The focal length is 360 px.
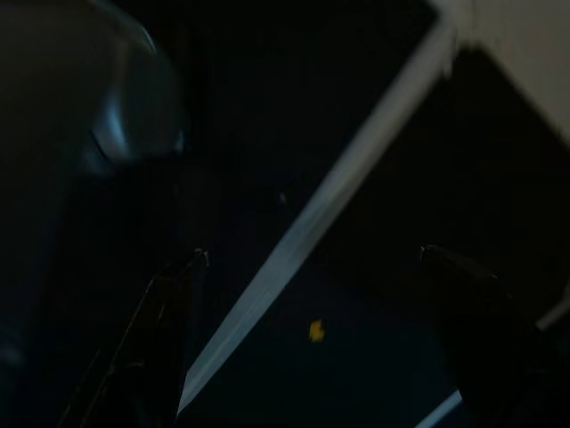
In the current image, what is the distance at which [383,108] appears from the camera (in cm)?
55.8

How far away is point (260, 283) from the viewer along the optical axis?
606 mm

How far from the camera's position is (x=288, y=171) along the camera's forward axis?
1.859 ft

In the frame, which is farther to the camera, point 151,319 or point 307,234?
point 307,234

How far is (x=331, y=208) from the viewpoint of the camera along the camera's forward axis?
0.582 m

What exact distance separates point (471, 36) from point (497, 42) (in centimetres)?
4.4

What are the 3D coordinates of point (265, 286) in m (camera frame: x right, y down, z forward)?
(-0.031, 0.130, 0.607)

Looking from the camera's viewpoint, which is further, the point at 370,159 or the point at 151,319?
the point at 370,159

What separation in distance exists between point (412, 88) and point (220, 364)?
56.7cm

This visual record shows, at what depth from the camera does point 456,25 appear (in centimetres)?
53.4

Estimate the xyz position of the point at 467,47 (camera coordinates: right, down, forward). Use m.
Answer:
(0.276, -0.243, 0.545)

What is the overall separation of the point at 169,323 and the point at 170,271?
0.016 meters

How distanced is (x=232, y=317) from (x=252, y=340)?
5.7cm

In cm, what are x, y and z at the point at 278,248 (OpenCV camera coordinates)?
(-1.0, 6.5, 59.5)

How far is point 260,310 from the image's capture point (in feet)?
2.032

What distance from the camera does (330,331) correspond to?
25.51 inches

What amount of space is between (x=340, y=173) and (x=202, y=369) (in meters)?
0.425

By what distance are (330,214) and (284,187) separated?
0.087 meters

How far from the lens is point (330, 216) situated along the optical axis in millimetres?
585

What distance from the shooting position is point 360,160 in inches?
22.37
